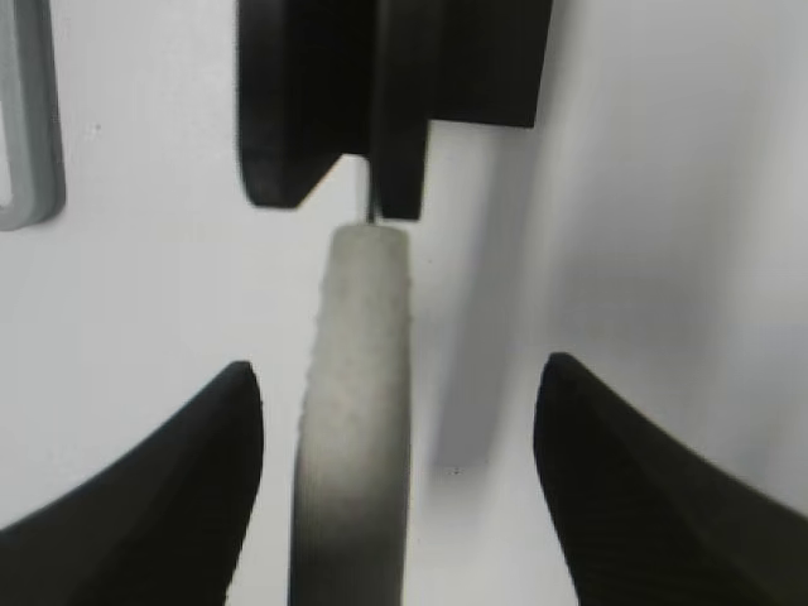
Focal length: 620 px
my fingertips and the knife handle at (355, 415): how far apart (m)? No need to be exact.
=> around 0.04 metres
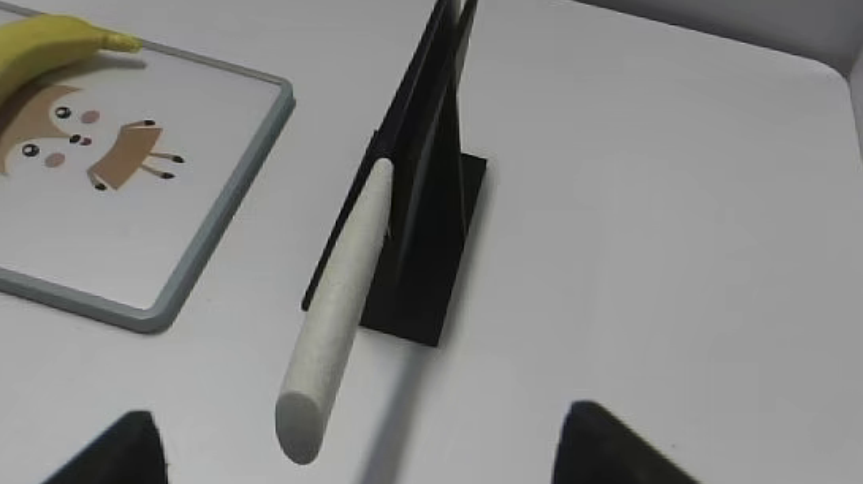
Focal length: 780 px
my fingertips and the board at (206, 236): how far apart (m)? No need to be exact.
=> around 0.33 metres
